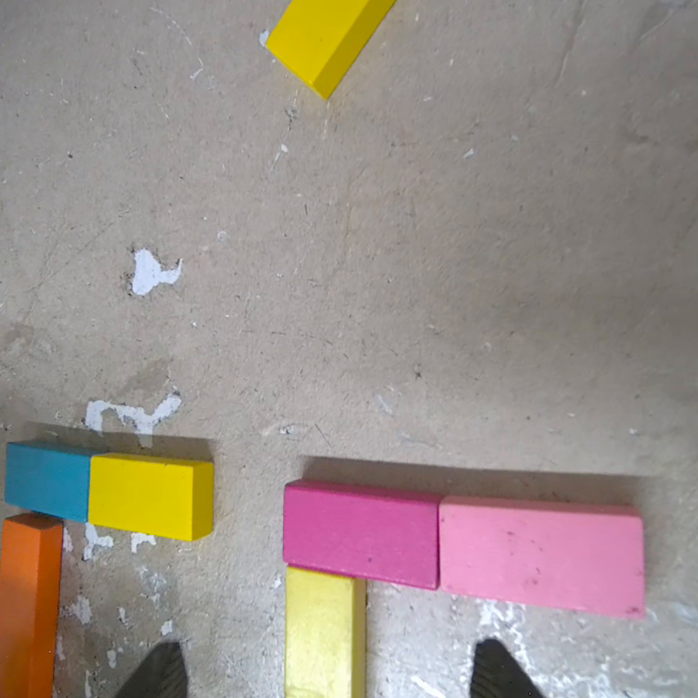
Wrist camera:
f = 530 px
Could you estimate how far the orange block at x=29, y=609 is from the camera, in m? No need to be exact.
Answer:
About 0.26 meters from the camera.
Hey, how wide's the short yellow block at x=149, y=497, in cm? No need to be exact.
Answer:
My estimate is 3 centimeters.
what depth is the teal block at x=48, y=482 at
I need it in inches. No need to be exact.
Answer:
I'd say 10 inches.
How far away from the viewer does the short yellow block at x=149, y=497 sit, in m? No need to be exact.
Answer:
Looks like 0.23 meters.
